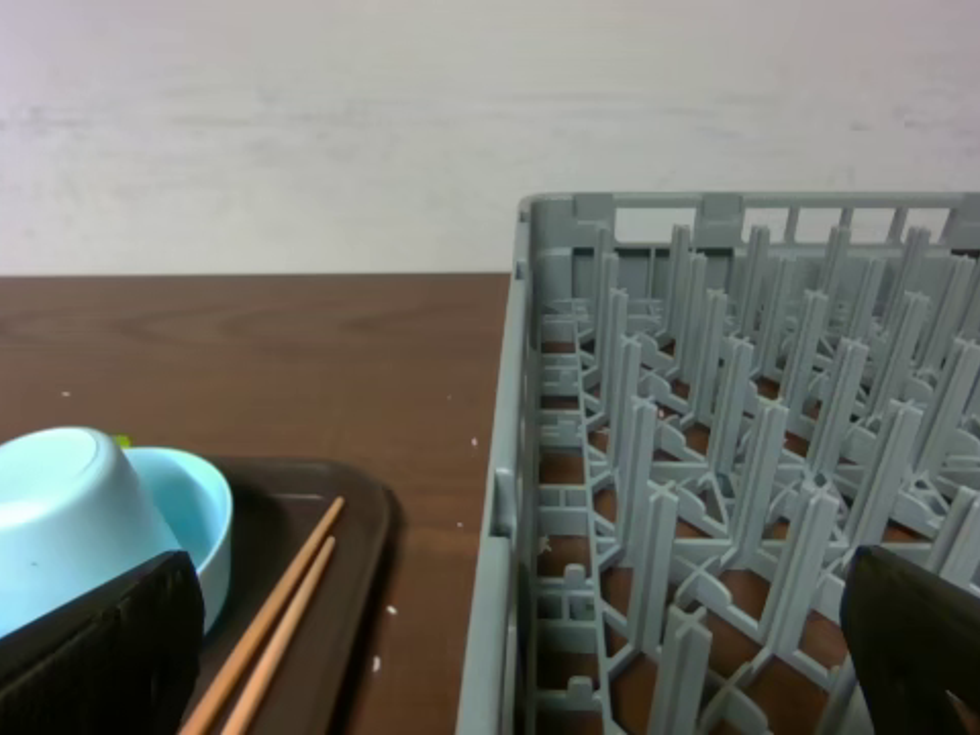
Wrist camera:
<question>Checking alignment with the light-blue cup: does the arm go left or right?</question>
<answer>Left</answer>
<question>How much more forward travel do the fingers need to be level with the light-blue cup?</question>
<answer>11.8 cm</answer>
